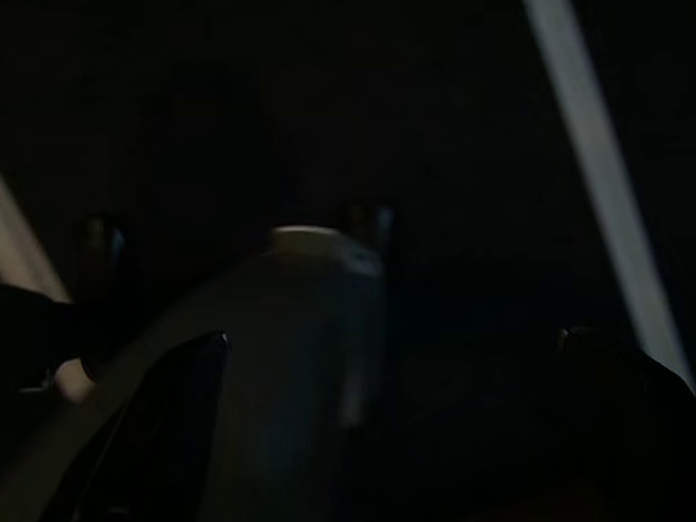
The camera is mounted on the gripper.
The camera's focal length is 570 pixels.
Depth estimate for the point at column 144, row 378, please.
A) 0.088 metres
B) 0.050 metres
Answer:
A
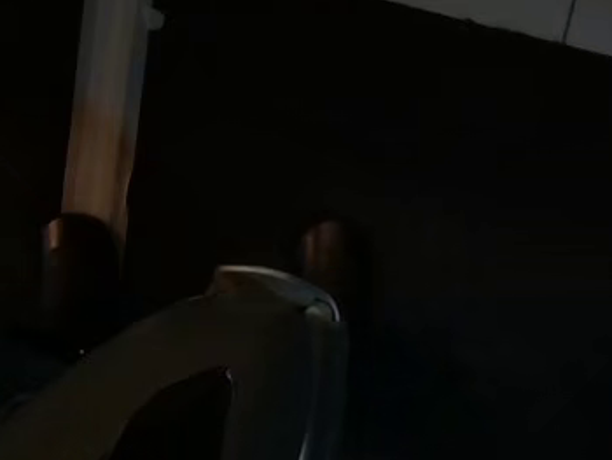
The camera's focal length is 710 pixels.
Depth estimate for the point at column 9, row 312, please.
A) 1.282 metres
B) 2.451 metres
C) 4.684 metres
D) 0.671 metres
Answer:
D
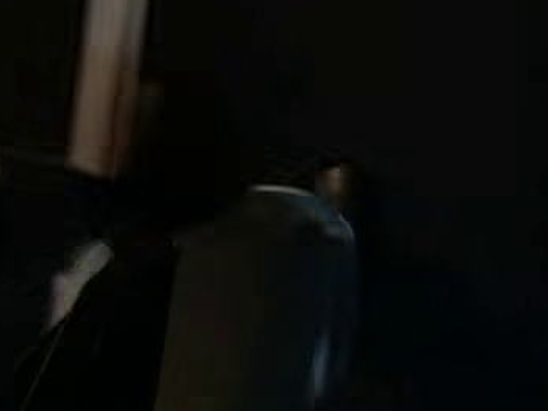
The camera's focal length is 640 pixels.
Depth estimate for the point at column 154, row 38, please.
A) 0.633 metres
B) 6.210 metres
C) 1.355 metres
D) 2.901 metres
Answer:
A
